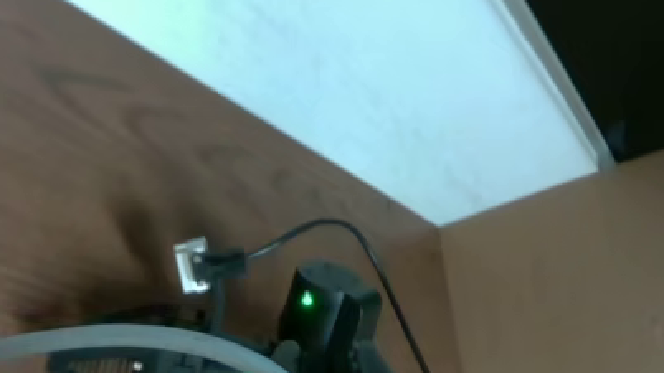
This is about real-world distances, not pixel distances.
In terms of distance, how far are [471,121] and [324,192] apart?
0.858ft

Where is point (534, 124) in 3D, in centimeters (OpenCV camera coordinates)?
(33.4, -10.2, 88.7)

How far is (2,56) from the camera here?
1.588ft

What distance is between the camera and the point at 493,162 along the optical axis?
0.99 m

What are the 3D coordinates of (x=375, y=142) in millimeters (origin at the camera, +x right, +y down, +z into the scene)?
(73, -73, 892)

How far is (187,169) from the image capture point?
635 millimetres

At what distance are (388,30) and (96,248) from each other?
1.360 ft

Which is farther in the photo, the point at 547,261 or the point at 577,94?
the point at 547,261

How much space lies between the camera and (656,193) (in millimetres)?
976

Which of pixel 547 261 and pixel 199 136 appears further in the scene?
pixel 547 261

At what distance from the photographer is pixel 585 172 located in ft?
3.48

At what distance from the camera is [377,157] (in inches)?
36.70

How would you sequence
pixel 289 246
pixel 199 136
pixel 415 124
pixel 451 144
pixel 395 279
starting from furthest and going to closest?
1. pixel 395 279
2. pixel 451 144
3. pixel 415 124
4. pixel 289 246
5. pixel 199 136

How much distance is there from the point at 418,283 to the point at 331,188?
0.30 m

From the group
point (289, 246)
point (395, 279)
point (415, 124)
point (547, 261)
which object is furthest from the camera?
point (547, 261)

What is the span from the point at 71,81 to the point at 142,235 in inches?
6.76

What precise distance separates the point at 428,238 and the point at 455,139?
326mm

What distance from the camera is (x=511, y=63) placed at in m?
0.74

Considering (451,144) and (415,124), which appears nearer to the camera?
(415,124)

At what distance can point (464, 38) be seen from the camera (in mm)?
684

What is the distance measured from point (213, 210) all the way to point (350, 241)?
0.31 m

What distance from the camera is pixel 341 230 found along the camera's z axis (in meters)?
0.88

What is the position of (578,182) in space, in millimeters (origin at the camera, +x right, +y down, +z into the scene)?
(491, -8, 1067)
